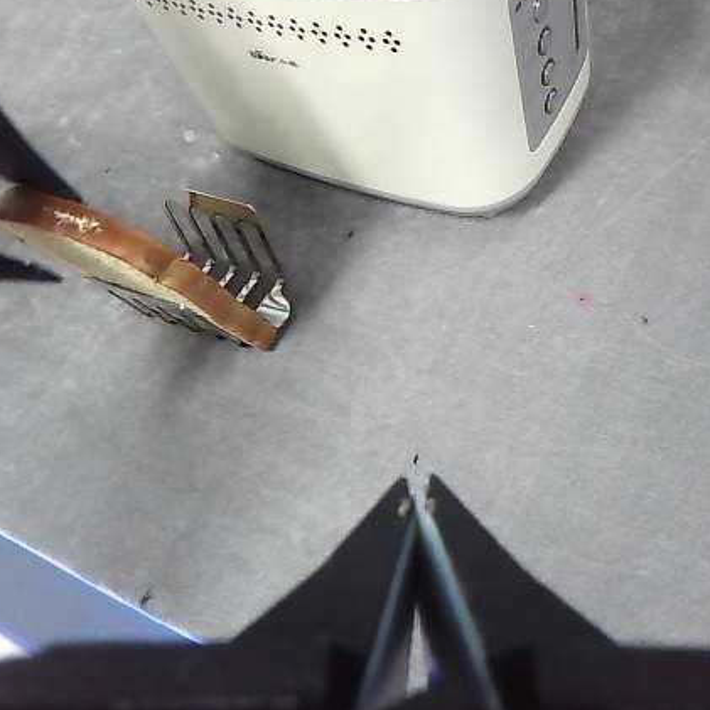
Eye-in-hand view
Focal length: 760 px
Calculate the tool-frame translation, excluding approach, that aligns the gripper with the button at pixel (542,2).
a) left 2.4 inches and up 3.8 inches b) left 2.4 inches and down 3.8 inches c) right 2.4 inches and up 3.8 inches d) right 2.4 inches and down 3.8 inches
c
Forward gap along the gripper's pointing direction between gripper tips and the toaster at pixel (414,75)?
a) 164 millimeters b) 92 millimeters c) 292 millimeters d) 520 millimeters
c
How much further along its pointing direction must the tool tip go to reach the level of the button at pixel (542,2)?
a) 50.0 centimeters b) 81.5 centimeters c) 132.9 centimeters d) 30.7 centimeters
d
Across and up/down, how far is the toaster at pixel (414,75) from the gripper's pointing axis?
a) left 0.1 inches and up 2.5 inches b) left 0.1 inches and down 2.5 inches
a
